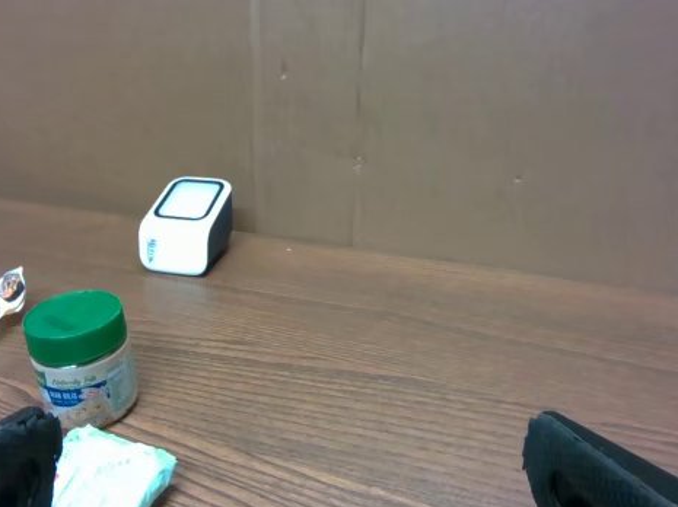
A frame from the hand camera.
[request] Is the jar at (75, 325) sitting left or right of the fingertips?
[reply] To reach the jar at (75, 325), the hand has to go left.
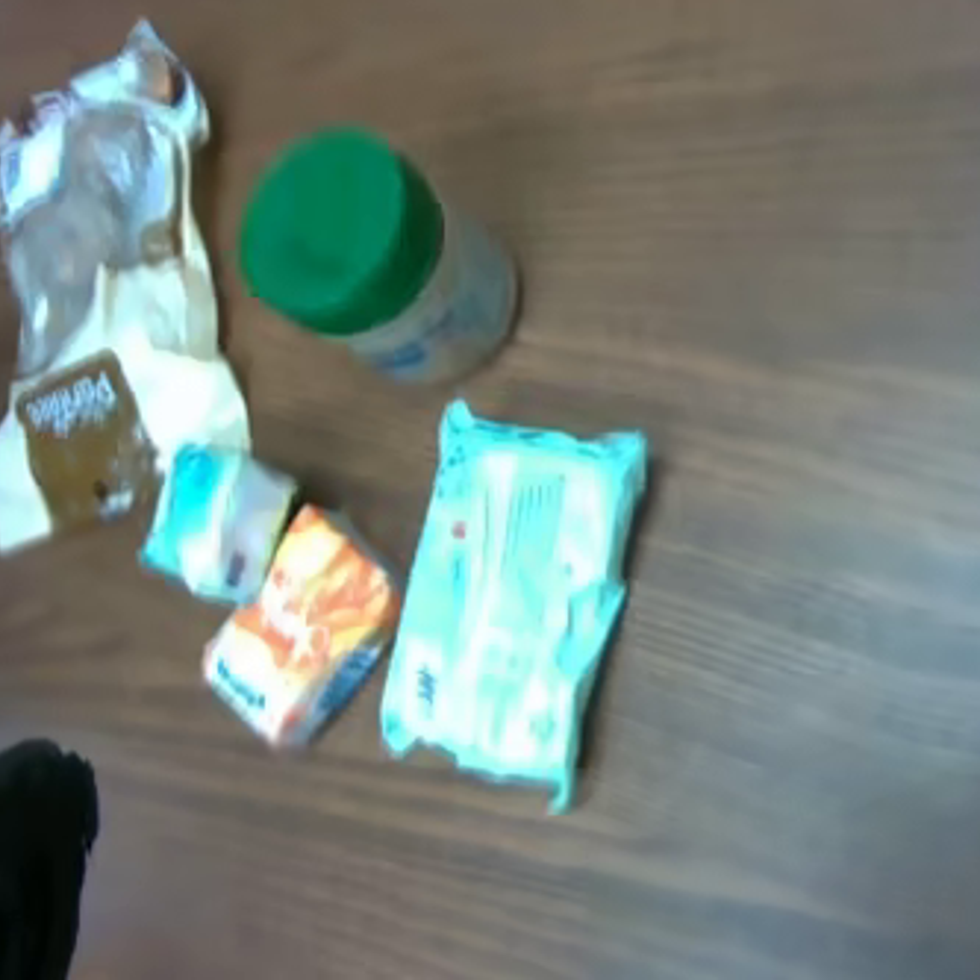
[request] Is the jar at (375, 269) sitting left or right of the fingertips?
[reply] To reach the jar at (375, 269), the hand has to go left.
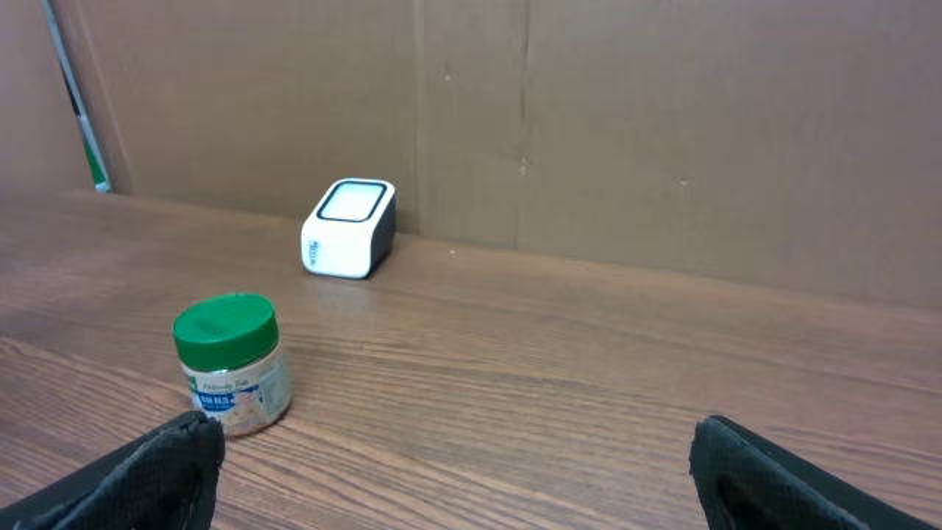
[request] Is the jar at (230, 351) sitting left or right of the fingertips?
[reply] To reach the jar at (230, 351), the hand has to go left.
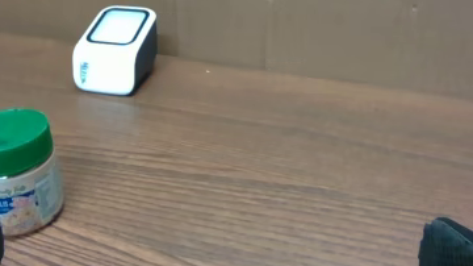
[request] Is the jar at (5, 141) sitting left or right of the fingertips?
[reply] To reach the jar at (5, 141), the hand has to go left.
